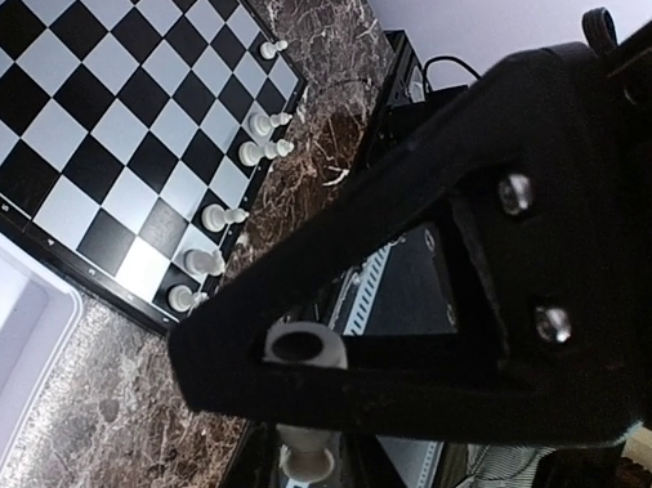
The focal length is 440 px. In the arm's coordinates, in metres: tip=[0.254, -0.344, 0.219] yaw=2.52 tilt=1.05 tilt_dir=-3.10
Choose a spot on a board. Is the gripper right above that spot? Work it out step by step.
Board: at (84, 74)
Where the gripper would land: (36, 345)
Error right in the image ~ 0.023 m
Error up in the image ~ 0.159 m
Image right, in the arm's axes = (cos(yaw), sin(yaw)) = (cos(2.52), sin(2.52)) = (-0.813, 0.582)
Image up, in the arm's axes = (-sin(yaw), cos(yaw)) = (-0.582, -0.813)
Move = error right * image right + error up * image up = 0.023 * (-0.813, 0.582) + 0.159 * (-0.582, -0.813) = (-0.111, -0.116) m
New position = tip + move = (0.254, -0.344) + (-0.111, -0.116) = (0.143, -0.460) m
Length of the move = sqrt((-0.111)**2 + (-0.116)**2) = 0.161 m
Lined up (within 0.02 m)? 0.161 >= 0.02, so no
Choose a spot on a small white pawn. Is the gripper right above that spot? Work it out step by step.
Small white pawn: at (215, 218)
Where the gripper would land: (36, 345)
Error right in the image ~ 0.131 m
Error up in the image ~ 0.080 m
Image right, in the arm's axes = (cos(yaw), sin(yaw)) = (cos(2.52), sin(2.52)) = (-0.813, 0.582)
Image up, in the arm's axes = (-sin(yaw), cos(yaw)) = (-0.582, -0.813)
Move = error right * image right + error up * image up = 0.131 * (-0.813, 0.582) + 0.080 * (-0.582, -0.813) = (-0.153, 0.011) m
New position = tip + move = (0.254, -0.344) + (-0.153, 0.011) = (0.101, -0.333) m
Length of the move = sqrt((-0.153)**2 + 0.011**2) = 0.153 m
Lined up (within 0.02 m)? 0.153 >= 0.02, so no
